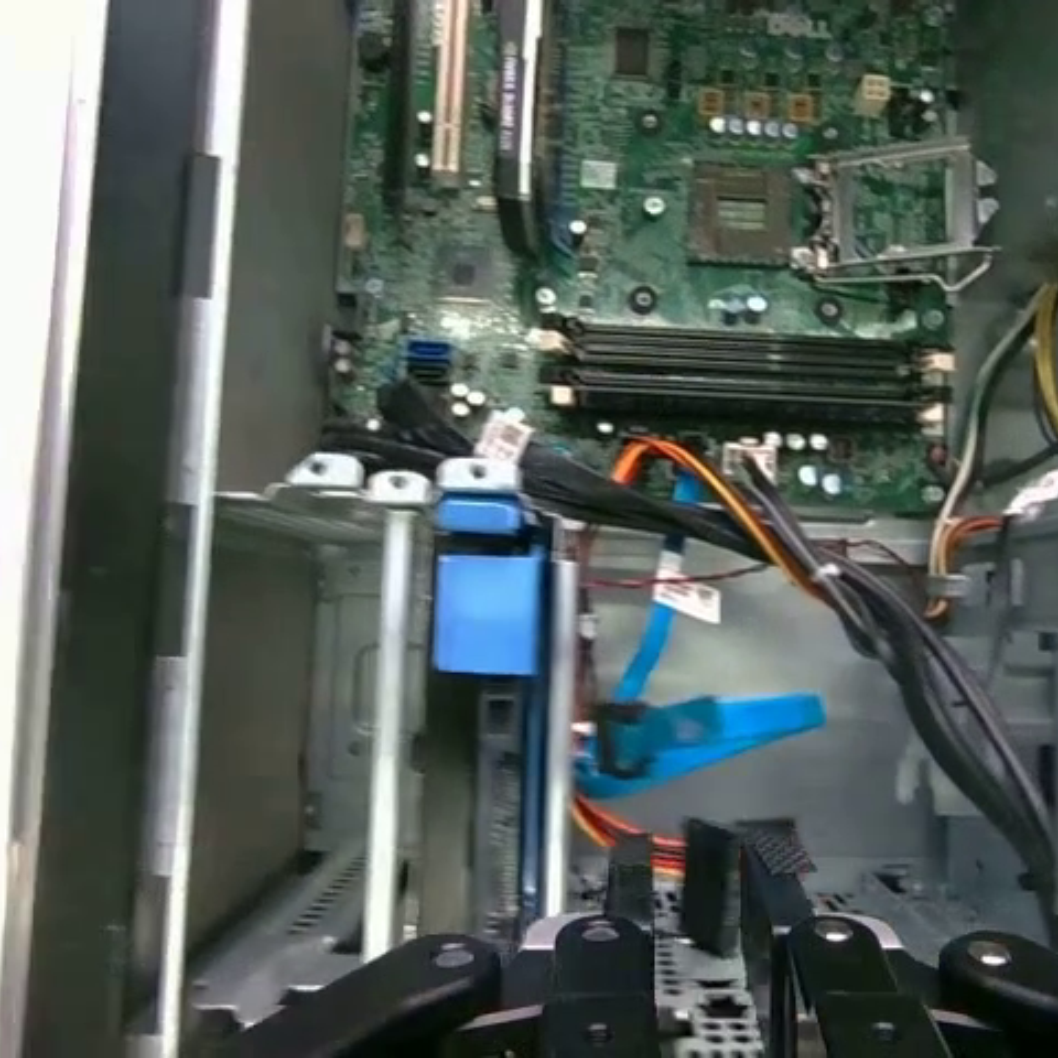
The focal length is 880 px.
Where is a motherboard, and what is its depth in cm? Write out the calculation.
Pixel: (673, 219)
Edge pixels: (345, 209), (987, 263)
Size in the image = √((987 − 345)² + (263 − 209)²) = 644 px
Actual size ≈ 25.0 cm
Depth = focal length × actual size ÷ size in the image = 880 × 25.0 ÷ 644 = 34.2 cm
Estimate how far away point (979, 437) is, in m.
0.348
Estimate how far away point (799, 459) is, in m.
0.343
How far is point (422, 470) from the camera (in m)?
0.286
